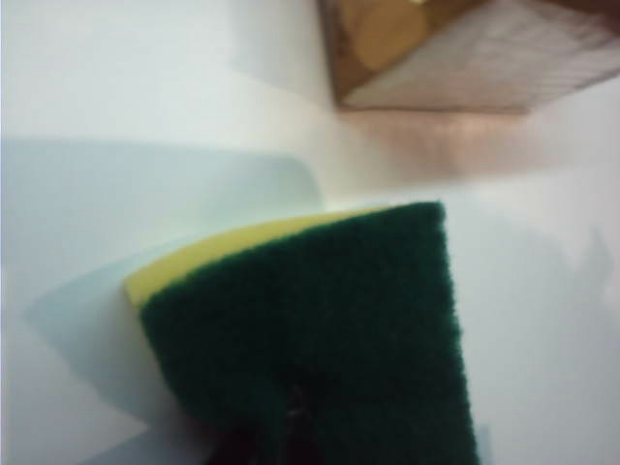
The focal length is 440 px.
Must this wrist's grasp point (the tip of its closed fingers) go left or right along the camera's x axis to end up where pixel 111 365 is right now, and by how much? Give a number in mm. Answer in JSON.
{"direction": "left", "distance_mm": 34}

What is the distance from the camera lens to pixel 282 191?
0.382 ft

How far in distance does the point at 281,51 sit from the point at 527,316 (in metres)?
0.126

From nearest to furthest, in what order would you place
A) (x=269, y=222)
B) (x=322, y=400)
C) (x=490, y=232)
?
(x=322, y=400)
(x=269, y=222)
(x=490, y=232)

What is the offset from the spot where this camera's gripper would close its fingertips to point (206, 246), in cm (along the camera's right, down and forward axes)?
(-1.6, -3.5, 0.5)

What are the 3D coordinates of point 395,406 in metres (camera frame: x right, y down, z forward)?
(0.016, 0.036, 0.091)

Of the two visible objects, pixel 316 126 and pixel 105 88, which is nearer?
pixel 105 88

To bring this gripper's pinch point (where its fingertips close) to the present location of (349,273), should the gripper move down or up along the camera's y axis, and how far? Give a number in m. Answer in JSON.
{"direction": "up", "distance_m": 0.030}

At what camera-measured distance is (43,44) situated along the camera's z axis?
0.300 feet

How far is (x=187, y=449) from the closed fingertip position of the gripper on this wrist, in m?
0.022

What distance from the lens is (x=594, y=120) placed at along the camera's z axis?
204 millimetres

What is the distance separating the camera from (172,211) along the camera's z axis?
0.101 meters

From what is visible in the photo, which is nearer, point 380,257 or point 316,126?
point 380,257

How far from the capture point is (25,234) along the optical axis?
8.6 centimetres

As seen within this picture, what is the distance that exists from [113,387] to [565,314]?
0.540 feet

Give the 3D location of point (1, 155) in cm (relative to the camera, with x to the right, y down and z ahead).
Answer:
(-6.2, -1.5, 8.6)

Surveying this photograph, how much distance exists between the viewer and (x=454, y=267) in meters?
0.147

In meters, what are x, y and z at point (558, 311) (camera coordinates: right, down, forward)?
(0.095, 0.031, 0.174)

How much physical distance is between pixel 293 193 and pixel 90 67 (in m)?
0.054

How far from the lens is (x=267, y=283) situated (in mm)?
82

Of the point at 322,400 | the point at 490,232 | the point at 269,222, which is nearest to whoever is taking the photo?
the point at 322,400

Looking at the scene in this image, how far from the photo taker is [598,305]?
0.621 feet

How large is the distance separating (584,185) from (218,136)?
0.165 m

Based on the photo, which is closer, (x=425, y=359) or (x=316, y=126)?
(x=425, y=359)

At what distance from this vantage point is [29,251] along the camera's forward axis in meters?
0.087

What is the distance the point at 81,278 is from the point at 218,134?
1.78 inches
